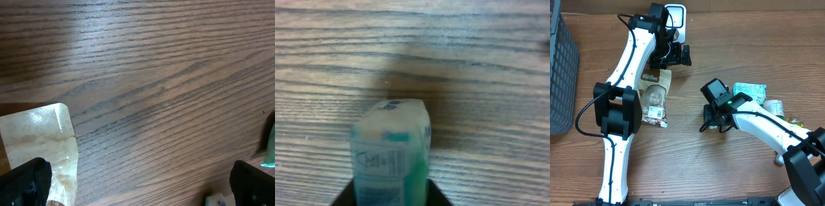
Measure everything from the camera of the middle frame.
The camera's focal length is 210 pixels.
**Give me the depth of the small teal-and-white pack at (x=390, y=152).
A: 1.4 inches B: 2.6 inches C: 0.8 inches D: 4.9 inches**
B: 2.6 inches

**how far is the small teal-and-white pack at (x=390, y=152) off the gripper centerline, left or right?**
0.1 inches left

